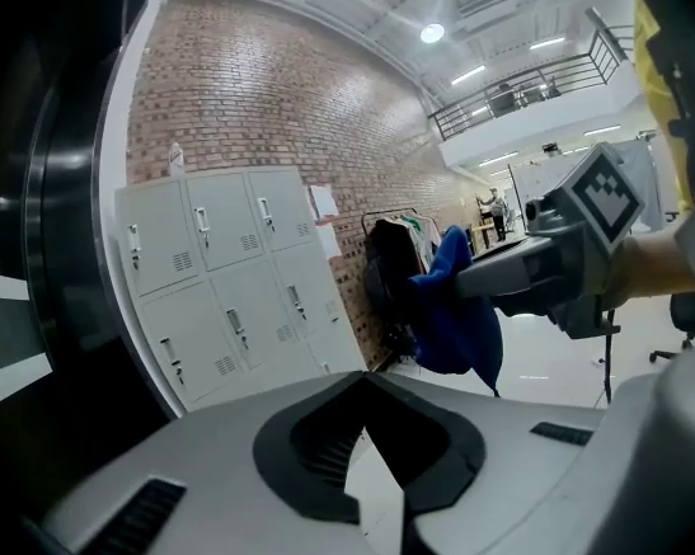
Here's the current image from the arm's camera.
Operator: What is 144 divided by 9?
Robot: 16
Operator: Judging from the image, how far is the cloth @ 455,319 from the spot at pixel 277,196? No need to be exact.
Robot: 1.0 metres
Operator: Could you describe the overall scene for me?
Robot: This is a wide-angle view of a bright indoor space with a brick wall, pale metal lockers and a rack of clothes. On the right, a hand-held gripper is holding a piece of blue fabric, and part of another gripper fills the bottom of the view. An upper level with a railing and ceiling lights can be seen in the background.
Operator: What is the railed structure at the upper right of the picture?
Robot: A balcony or mezzanine
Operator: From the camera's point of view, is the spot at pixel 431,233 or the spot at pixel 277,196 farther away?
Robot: the spot at pixel 431,233
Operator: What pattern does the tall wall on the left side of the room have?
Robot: A brick pattern
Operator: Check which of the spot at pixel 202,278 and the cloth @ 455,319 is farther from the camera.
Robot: the spot at pixel 202,278
